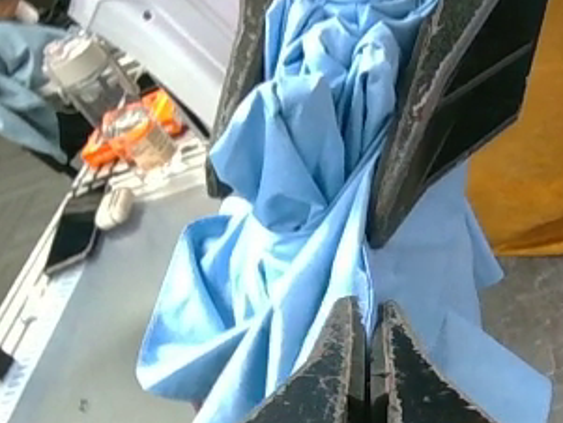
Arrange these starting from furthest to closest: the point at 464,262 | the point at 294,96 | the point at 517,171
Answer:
the point at 517,171, the point at 464,262, the point at 294,96

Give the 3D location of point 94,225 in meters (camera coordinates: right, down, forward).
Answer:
(-0.233, 0.018, 0.965)

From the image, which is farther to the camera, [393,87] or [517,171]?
[517,171]

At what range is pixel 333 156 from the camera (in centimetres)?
17.5

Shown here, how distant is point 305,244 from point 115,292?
0.69m

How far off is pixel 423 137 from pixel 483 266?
0.09 m

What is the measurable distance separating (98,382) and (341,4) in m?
0.62

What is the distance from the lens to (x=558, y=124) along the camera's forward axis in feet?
1.45

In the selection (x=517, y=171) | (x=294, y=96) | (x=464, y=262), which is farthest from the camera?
(x=517, y=171)

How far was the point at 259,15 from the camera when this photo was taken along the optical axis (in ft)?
0.60

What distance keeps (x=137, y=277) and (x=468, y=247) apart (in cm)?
64.4

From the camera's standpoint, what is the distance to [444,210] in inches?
8.90

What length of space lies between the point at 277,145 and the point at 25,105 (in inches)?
51.07

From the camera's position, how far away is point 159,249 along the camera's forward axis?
0.86m

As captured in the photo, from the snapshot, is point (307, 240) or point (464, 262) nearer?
point (307, 240)

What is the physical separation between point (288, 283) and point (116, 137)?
83.1 cm

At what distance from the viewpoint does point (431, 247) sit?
0.22m

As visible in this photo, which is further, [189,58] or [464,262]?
[189,58]

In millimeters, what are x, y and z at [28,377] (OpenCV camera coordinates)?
(-262, 174, 803)

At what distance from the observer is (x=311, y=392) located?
0.10 meters

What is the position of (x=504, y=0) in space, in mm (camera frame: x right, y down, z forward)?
(62, -59, 200)

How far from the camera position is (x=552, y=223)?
522 millimetres

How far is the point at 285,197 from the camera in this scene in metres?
0.18
